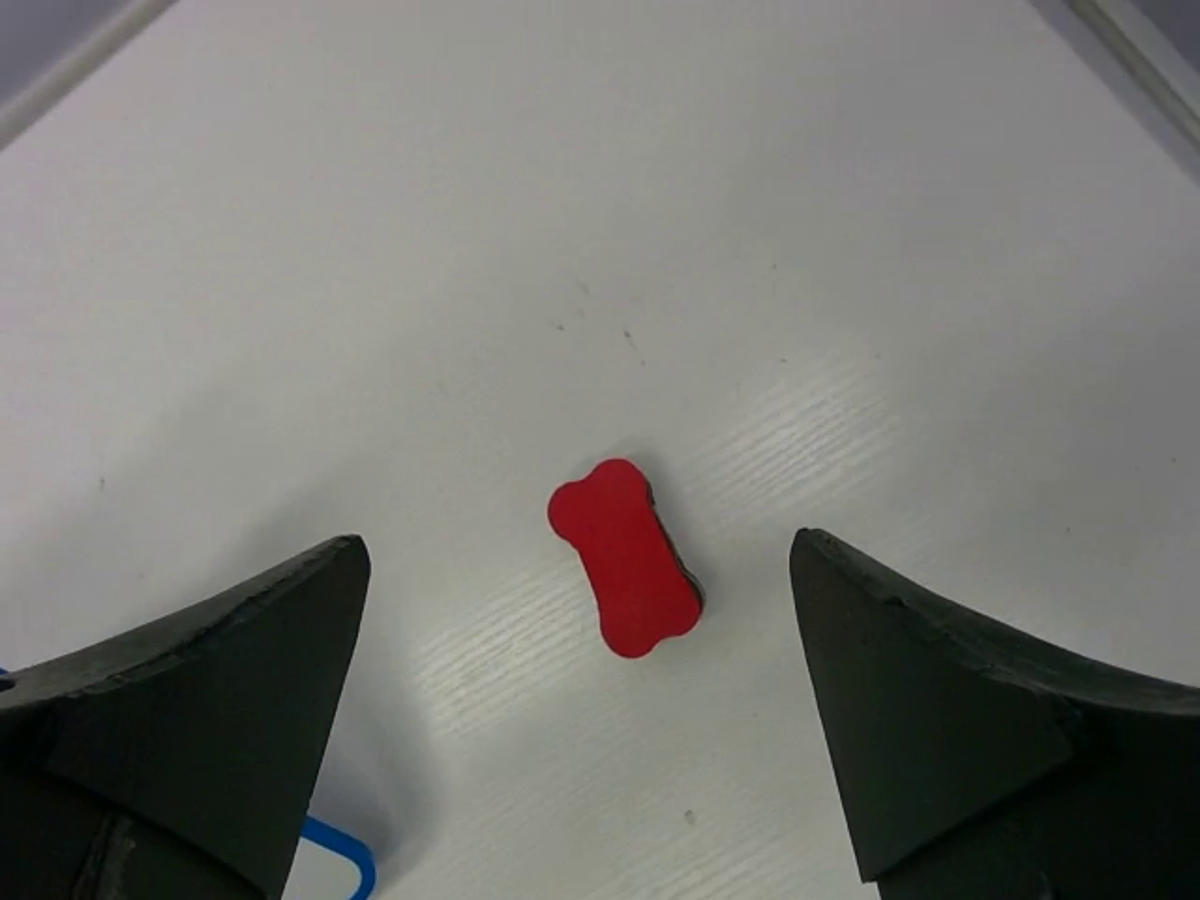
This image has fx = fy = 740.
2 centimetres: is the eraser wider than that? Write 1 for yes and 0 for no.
1
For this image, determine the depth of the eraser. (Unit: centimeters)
28.4 centimetres
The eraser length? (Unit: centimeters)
6.9 centimetres
